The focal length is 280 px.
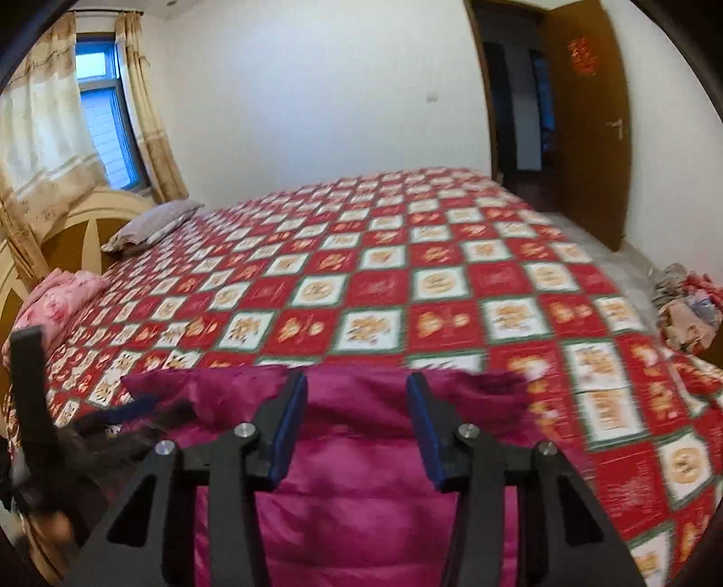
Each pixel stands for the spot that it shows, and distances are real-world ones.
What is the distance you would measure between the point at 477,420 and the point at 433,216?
558 mm

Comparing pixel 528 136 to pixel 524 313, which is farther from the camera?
pixel 528 136

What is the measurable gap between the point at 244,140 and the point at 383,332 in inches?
87.01

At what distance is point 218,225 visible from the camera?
1056 mm

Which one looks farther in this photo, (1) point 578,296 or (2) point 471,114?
(2) point 471,114

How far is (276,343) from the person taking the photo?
374mm

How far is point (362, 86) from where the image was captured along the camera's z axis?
157.4cm

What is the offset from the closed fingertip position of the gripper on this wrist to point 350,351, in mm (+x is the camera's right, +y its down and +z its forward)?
(-4, 17, 206)

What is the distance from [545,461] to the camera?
0.185 feet

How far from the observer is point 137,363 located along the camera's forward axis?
0.399m

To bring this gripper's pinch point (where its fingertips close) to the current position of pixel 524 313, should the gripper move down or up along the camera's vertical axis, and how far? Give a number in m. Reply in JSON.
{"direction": "up", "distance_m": 0.029}

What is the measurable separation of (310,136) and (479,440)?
2.247 meters

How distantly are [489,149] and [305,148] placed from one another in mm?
1479

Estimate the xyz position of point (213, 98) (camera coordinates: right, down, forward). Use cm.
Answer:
(-113.5, -170.7, 155.2)

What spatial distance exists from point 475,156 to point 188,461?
240.4cm

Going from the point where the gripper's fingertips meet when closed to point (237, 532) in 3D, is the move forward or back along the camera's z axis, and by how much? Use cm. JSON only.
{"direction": "back", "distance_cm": 8.9}

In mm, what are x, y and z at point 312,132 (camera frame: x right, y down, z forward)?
(-314, -1340, 1804)

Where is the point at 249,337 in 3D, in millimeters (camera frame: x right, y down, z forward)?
(-154, 45, 393)

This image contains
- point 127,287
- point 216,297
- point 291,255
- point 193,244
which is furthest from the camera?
point 193,244

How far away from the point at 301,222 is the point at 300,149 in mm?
1496

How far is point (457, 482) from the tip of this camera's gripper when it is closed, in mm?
75

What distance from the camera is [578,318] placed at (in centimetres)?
28.3

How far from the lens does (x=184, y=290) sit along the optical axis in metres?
0.595

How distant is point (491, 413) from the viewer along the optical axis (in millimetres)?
178

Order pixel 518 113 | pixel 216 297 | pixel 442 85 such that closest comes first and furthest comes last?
pixel 216 297, pixel 442 85, pixel 518 113

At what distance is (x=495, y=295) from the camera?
35.9cm
